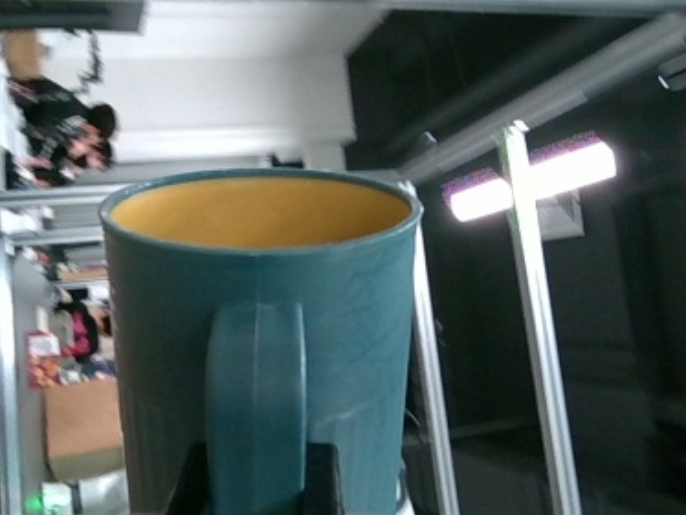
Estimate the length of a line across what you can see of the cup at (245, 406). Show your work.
Physical span ≈ 6.5 cm
Edges: (121, 406), (402, 406)
Span in the image = 402 - 121 = 281 px
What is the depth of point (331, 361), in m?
0.146
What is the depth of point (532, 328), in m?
1.419
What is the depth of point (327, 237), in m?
0.211
